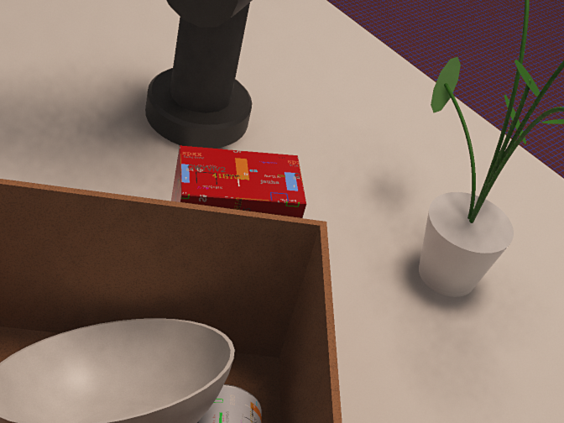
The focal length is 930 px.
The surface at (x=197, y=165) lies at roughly 75 centimetres from the camera.
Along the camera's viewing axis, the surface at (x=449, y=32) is 267 centimetres out.
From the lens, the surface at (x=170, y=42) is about 118 centimetres away.
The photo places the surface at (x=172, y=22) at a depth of 122 centimetres.
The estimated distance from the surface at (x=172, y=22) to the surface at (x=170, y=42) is 5 centimetres.
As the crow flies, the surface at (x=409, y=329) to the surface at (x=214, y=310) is 21 centimetres.
